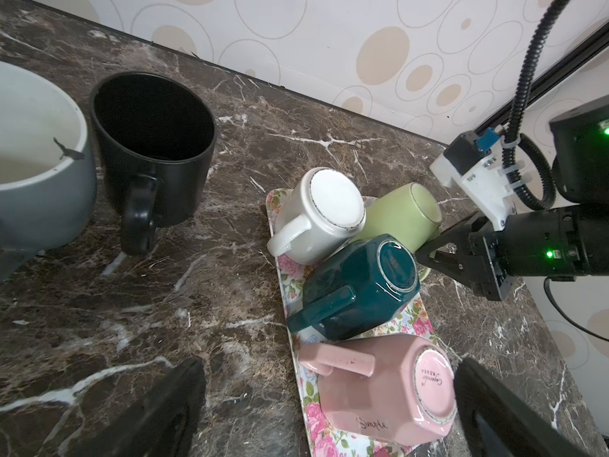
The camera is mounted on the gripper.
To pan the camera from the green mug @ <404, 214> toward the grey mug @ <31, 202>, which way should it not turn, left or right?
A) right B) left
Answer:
A) right
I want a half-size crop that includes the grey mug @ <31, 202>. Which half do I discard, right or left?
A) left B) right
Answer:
B) right
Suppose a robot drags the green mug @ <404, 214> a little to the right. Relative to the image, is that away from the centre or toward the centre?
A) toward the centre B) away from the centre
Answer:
B) away from the centre
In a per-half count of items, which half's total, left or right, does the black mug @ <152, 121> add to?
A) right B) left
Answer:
B) left
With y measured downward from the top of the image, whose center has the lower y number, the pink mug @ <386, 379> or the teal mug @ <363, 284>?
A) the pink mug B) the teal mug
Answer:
B) the teal mug
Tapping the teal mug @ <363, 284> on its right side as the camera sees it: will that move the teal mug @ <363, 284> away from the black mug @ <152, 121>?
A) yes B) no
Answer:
B) no
